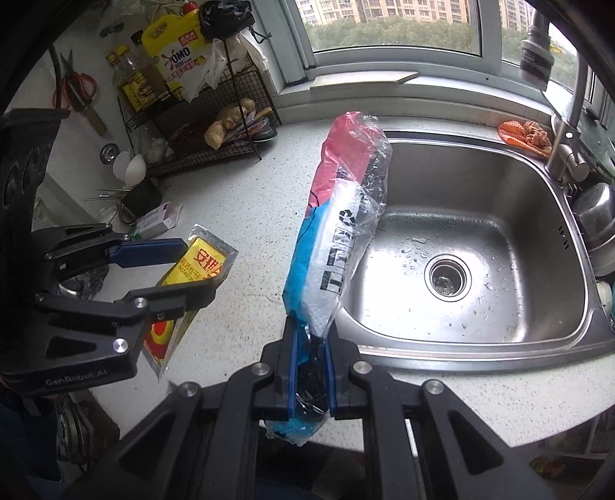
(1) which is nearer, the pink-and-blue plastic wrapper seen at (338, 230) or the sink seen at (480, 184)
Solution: the pink-and-blue plastic wrapper
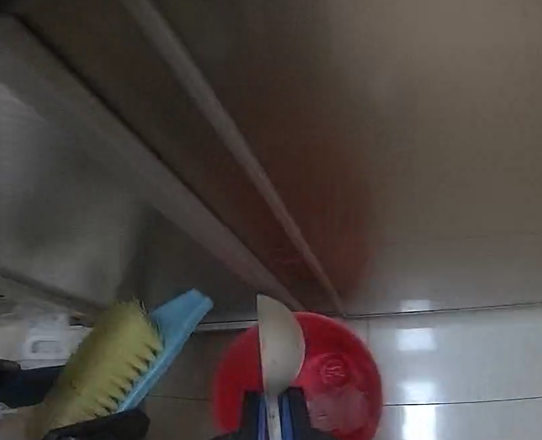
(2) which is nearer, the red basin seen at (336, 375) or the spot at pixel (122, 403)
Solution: the spot at pixel (122, 403)
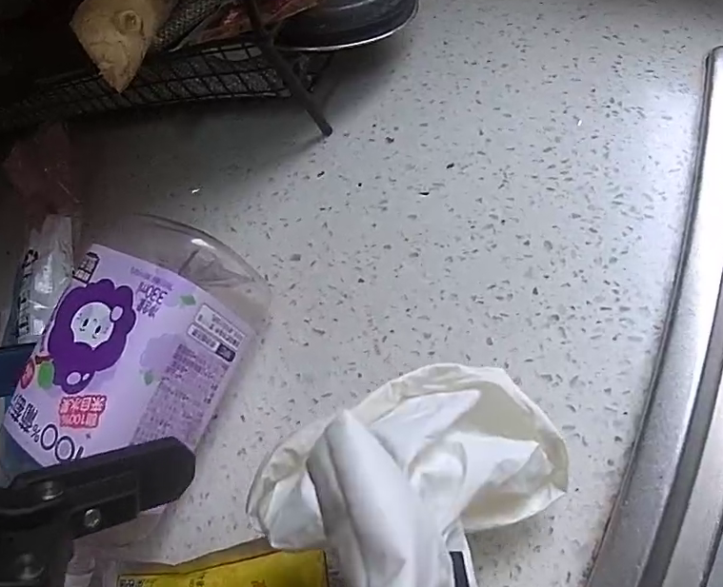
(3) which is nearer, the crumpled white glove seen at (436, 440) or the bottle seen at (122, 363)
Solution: the crumpled white glove
